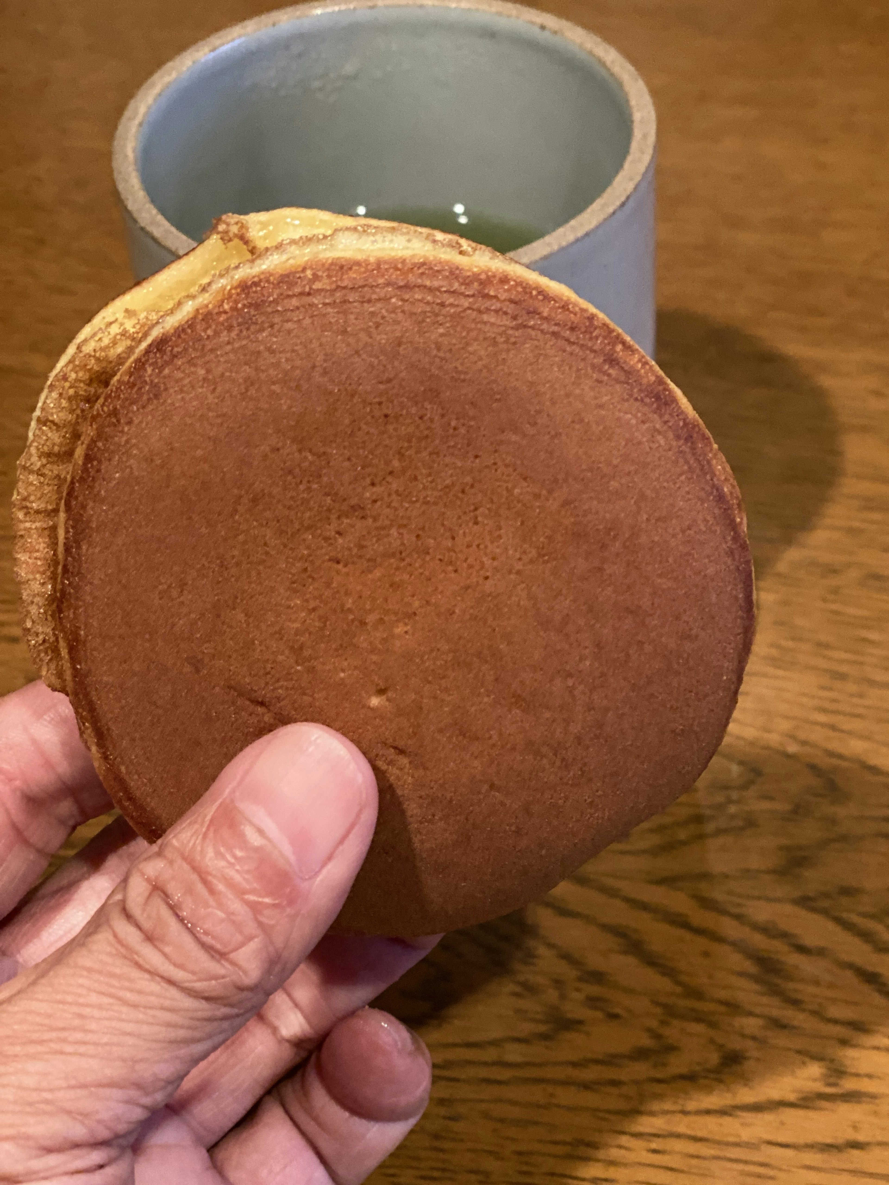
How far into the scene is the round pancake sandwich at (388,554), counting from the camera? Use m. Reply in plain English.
The camera is separated from the round pancake sandwich at (388,554) by 0.196 metres.
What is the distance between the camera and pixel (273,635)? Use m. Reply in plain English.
Measured from the camera, pixel (273,635) is 0.199 metres away.
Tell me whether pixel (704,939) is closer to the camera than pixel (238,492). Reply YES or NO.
NO.
